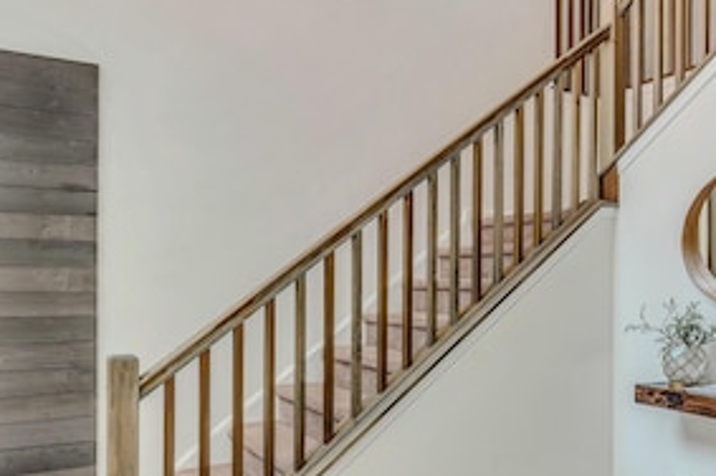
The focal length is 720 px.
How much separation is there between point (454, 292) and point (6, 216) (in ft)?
6.58

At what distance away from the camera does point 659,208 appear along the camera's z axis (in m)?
3.44

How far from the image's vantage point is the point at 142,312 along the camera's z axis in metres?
3.54

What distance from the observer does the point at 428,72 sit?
452 cm

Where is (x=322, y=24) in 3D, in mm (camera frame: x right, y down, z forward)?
(-197, -1205, 4154)

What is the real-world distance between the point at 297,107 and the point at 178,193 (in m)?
0.84

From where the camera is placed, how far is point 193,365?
362 cm

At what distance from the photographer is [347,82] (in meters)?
4.23

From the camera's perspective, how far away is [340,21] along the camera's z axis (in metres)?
4.22

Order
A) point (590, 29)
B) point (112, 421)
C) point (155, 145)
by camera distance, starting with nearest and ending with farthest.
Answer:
point (112, 421), point (155, 145), point (590, 29)

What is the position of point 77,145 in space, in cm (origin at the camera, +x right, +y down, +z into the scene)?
(-130, -42, 341)

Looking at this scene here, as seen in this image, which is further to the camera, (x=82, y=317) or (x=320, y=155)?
(x=320, y=155)

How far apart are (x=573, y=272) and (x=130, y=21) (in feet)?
8.15

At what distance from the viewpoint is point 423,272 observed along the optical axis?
4.33 metres

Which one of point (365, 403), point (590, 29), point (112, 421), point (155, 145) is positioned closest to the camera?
point (112, 421)

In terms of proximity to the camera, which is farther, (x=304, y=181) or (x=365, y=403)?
(x=304, y=181)

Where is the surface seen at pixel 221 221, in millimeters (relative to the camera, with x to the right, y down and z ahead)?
(-705, -81, 3779)

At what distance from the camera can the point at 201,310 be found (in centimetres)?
370

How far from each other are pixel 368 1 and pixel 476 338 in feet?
7.17

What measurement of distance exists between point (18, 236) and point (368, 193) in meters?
1.87

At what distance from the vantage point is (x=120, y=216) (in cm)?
351

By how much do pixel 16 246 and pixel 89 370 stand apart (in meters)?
0.65

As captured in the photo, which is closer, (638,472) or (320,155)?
(638,472)
